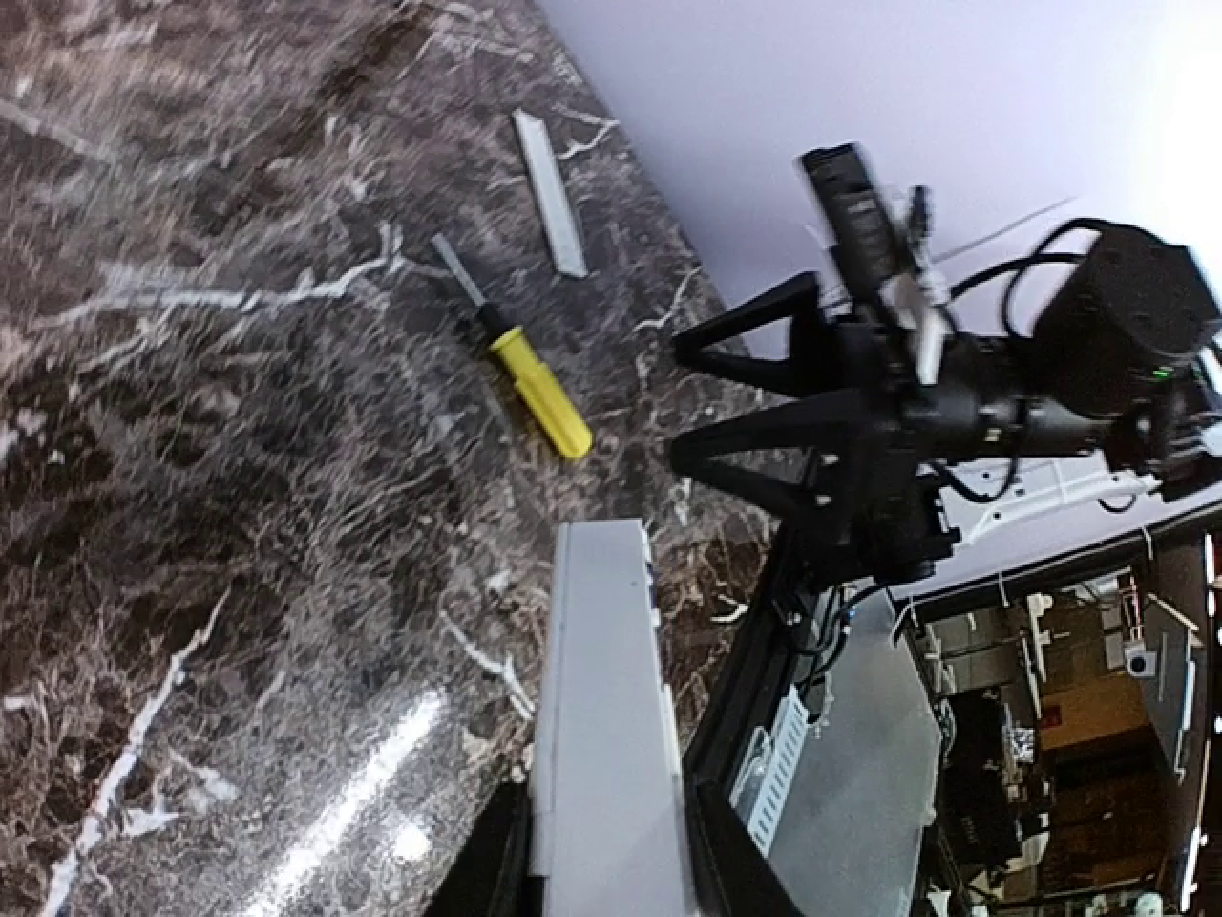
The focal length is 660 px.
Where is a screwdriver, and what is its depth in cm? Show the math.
Position in the image: (537, 383)
Edge pixels: (435, 235), (583, 453)
Span in the image = √((583 - 435)² + (453 - 235)²) = 263 px
True span ≈ 14.8 cm
Depth = focal length × true span / span in the image = 660 × 14.8 / 263 = 37.1 cm
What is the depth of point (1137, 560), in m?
0.604
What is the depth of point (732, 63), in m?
0.601
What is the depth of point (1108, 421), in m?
0.231
